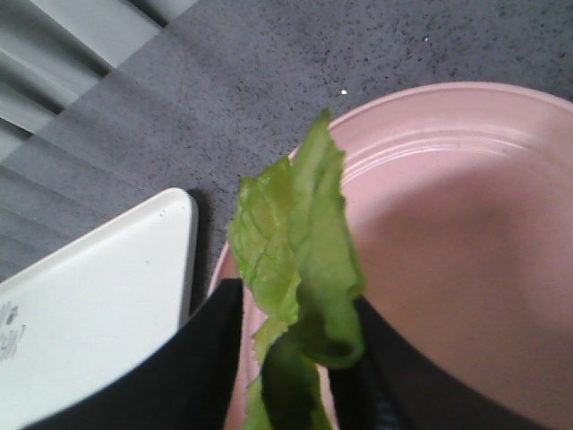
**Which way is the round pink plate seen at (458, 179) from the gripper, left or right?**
Right.

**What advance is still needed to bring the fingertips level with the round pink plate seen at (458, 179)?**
3 inches.

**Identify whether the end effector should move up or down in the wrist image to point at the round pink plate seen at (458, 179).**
Up.

